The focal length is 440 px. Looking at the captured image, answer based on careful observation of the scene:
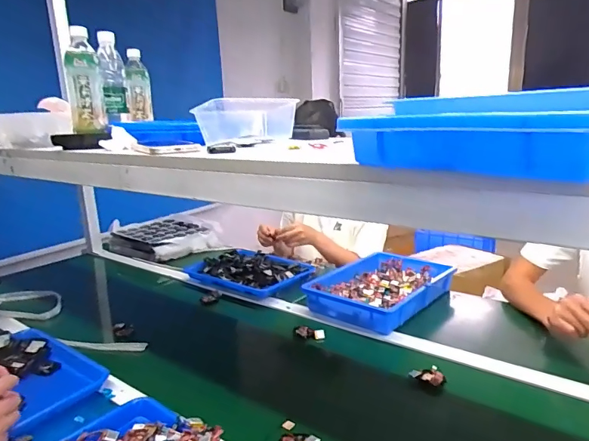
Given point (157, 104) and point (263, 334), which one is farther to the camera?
point (157, 104)

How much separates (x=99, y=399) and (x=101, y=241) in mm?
966

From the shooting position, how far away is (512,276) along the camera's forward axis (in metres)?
1.06

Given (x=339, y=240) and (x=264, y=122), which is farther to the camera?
(x=339, y=240)

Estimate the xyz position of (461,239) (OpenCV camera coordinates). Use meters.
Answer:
(1.064, 0.122, 2.787)

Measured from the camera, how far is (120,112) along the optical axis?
0.88m

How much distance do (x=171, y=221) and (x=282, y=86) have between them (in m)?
1.48

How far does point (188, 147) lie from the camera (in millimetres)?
616

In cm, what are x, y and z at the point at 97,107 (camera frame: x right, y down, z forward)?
(-36.8, -21.1, 81.7)

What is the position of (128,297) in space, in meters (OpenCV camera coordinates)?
(-0.623, 0.291, 1.647)

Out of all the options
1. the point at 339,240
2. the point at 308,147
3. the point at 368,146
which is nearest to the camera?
the point at 368,146

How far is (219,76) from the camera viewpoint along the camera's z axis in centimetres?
239.2

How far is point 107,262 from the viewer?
1485 millimetres

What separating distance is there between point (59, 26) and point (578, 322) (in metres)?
1.49

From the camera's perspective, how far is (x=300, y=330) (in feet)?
3.02

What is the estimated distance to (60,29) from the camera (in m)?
1.28

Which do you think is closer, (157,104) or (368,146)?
(368,146)

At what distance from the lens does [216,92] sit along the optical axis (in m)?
2.35

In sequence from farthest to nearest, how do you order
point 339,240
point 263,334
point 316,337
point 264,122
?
point 339,240 > point 263,334 > point 316,337 > point 264,122

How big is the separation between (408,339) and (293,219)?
2.217 ft

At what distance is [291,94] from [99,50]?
2.11 metres

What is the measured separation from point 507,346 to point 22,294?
1.18 m

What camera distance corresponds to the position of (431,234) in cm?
278.6
